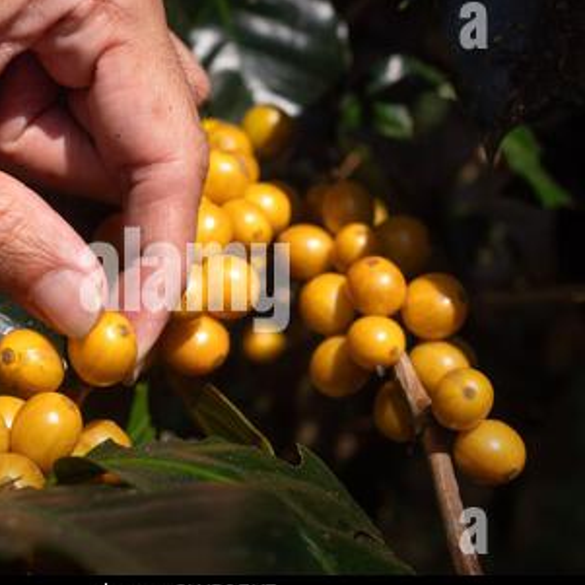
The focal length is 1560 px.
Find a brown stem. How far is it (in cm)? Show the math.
Location: (438, 467)
Opposite edges: (405, 354), (471, 574)
Span in pixels = √((471 - 405)² + (574 - 354)²) = 230 px
Real span ≈ 5.4 cm
Depth = focal length × real span / span in pixels = 1560 × 5.4 / 230 = 36.6 cm
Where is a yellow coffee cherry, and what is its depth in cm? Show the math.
Location: (47, 430)
Opposite edges: (30, 459), (67, 397)
Span in pixels = √((67 - 30)² + (459 - 397)²) = 72 px
Real span ≈ 1.5 cm
Depth = focal length × real span / span in pixels = 1560 × 1.5 / 72 = 32.5 cm
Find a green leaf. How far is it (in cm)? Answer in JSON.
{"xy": [179, 510], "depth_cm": 28.6}
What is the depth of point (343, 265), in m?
0.403
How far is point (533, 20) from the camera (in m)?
0.366
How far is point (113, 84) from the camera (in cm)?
38.9
